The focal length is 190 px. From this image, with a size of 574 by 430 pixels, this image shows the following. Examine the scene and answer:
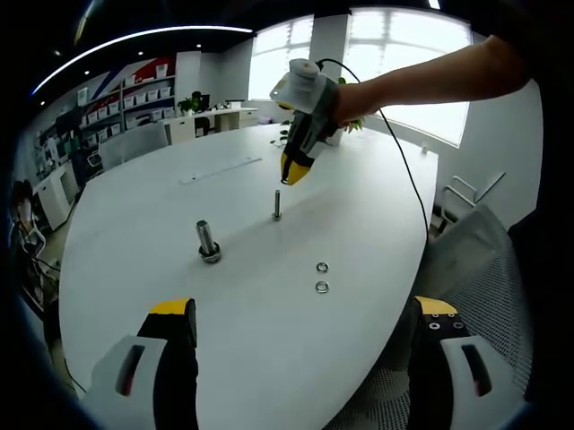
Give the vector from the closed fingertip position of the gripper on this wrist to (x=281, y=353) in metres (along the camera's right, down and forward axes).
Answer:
(-0.021, 0.088, 0.054)

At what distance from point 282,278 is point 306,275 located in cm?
3.5

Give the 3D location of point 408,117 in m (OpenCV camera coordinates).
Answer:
(1.361, -1.245, 1.790)

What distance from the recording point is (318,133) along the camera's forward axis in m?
0.247

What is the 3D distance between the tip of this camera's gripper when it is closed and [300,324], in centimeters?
10.9

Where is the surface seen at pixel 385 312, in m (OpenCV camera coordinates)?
(0.119, 0.126, 0.216)

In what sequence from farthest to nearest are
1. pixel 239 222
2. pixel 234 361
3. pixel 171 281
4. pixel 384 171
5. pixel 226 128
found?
pixel 226 128, pixel 384 171, pixel 239 222, pixel 171 281, pixel 234 361

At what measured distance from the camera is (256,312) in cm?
21.0

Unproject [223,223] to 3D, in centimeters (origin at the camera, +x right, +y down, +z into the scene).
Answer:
(-13.9, 0.8, 34.0)

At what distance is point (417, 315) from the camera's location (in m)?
0.080

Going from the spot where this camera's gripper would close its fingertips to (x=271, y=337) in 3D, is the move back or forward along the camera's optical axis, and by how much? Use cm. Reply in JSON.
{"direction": "forward", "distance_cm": 6.9}

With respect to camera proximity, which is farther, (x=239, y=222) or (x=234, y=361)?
(x=239, y=222)

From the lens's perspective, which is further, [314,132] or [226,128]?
[226,128]

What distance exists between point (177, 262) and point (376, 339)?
0.305 meters

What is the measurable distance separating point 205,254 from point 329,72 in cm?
294.9

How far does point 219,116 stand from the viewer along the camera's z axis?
2.776m

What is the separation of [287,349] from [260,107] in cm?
404.0

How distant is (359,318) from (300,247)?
0.481ft

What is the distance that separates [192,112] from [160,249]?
3161 millimetres

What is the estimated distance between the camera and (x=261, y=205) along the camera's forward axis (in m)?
0.400

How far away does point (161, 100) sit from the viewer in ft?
9.408

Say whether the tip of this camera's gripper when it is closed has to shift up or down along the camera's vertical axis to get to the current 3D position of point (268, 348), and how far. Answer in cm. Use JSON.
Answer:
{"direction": "down", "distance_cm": 8.4}

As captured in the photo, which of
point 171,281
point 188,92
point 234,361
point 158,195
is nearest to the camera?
point 234,361

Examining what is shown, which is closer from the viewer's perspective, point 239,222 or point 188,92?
point 239,222

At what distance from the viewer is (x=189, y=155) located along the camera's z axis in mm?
667

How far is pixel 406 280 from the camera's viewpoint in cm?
26.0

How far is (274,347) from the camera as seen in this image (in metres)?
0.175
